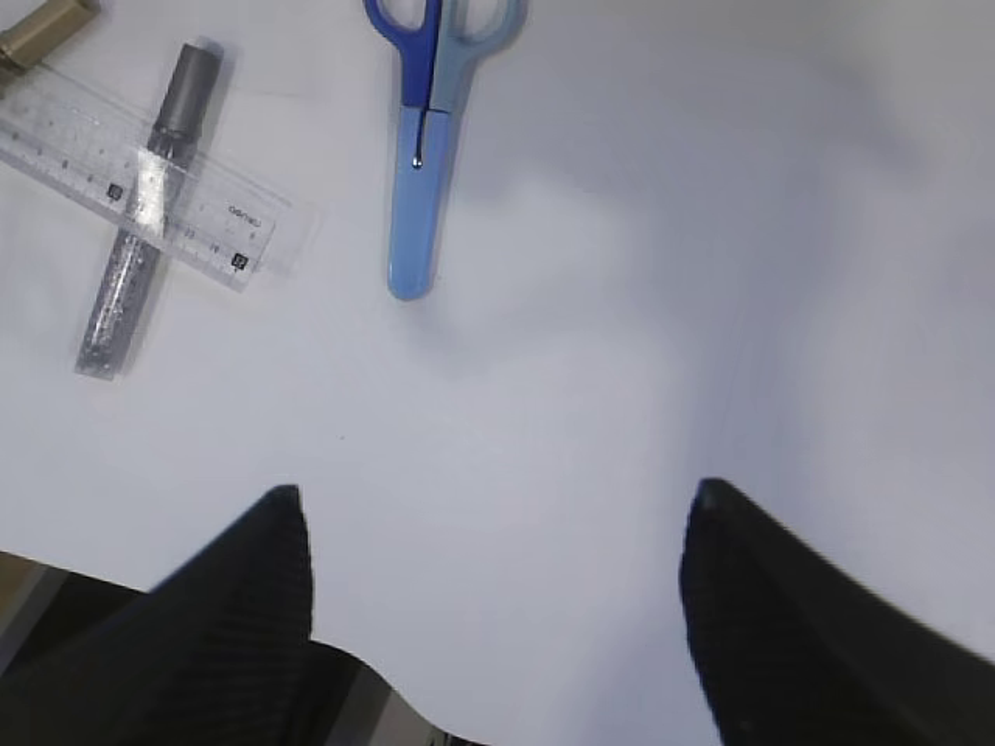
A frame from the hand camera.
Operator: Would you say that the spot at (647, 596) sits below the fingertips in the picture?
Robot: yes
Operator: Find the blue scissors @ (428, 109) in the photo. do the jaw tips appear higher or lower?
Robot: lower
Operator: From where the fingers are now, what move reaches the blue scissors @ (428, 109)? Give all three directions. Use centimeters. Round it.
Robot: 2 cm left, 4 cm up and 18 cm forward
